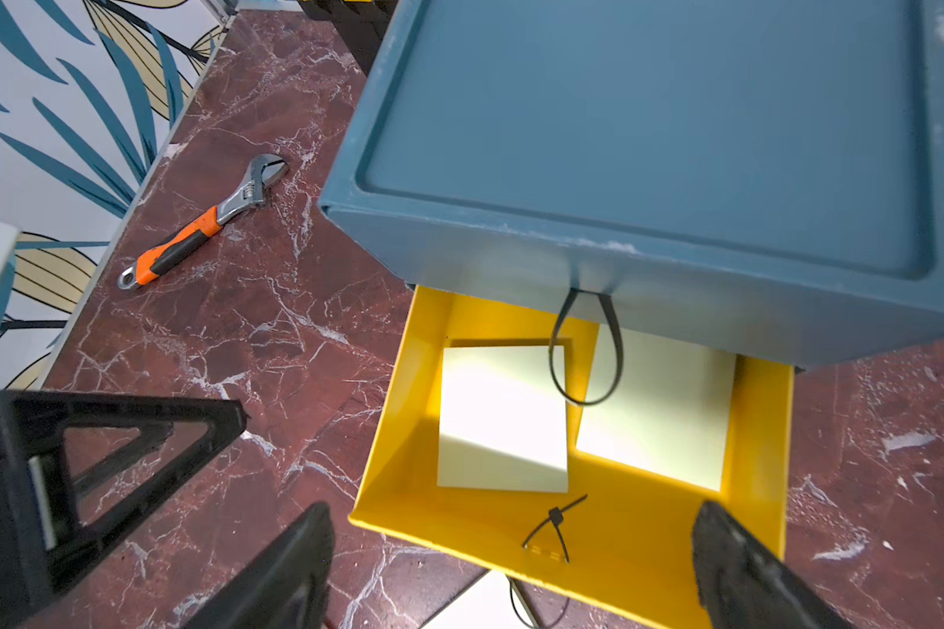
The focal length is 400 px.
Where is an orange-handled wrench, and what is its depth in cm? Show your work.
Location: (267, 167)
Endpoints: (132, 288), (283, 160)
Size in pixels = √((283 - 132)² + (288 - 160)²) = 198 px
Physical size ≈ 19.6 cm
Depth = focal length × physical size / size in pixels = 400 × 19.6 / 198 = 39.6 cm
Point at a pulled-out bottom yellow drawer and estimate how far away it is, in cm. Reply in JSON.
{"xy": [627, 531], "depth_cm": 21.1}
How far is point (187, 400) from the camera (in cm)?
17.4
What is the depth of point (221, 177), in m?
0.446
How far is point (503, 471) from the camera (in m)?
0.229
